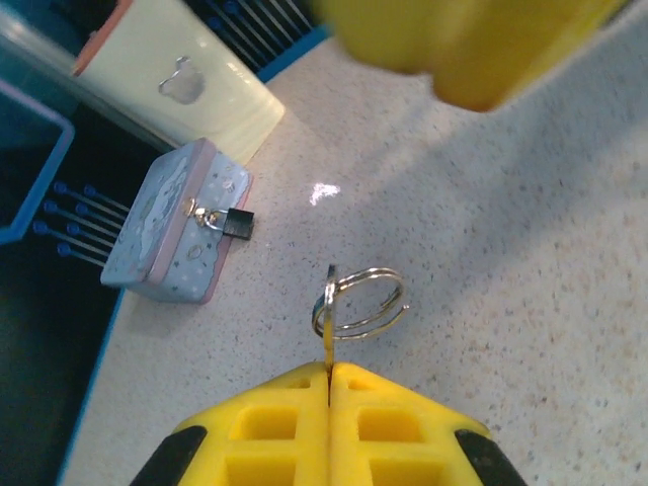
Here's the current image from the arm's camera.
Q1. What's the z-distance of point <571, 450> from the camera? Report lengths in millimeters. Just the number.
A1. 178

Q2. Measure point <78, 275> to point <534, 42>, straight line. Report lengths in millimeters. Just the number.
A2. 661

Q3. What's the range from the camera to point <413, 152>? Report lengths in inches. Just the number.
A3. 12.9

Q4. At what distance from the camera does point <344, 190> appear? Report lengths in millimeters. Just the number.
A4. 362

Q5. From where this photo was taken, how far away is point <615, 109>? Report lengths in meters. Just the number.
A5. 0.234

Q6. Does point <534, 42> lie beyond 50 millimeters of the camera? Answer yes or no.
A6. Yes.

